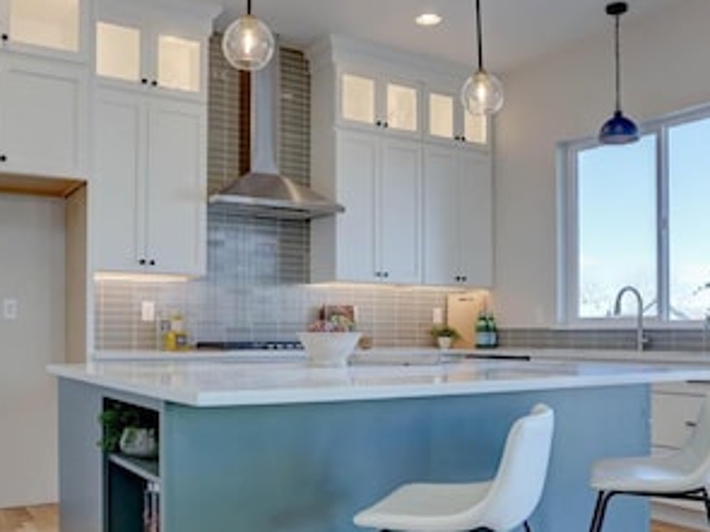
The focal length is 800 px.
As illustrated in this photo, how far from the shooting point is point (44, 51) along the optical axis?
4.27 meters

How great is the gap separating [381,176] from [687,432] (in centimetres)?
258

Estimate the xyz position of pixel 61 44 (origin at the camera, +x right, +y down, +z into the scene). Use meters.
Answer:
(-1.56, -1.15, 4.41)

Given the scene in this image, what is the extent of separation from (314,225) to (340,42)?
119 centimetres

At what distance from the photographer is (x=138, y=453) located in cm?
215

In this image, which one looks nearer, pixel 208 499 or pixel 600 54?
pixel 208 499

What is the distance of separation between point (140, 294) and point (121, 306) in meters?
0.14

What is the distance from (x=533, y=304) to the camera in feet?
18.6

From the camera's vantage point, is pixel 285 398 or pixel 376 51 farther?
pixel 376 51

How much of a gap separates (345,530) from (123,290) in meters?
3.04

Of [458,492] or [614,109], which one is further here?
[614,109]

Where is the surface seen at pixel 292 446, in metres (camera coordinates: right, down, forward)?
(-0.16, 0.47, 2.02)

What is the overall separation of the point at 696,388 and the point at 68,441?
3.06m

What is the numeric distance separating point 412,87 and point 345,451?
4.08 m

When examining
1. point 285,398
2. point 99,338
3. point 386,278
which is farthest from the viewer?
point 386,278

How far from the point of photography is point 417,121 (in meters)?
5.79

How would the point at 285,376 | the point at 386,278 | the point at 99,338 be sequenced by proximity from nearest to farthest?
1. the point at 285,376
2. the point at 99,338
3. the point at 386,278

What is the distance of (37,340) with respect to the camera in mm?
4579

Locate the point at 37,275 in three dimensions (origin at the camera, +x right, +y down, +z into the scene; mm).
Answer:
(-1834, 69, 4630)

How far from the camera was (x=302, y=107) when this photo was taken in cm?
557

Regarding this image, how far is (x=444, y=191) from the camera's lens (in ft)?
19.1

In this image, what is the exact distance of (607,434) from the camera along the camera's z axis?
9.02ft

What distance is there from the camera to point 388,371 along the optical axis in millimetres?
2332
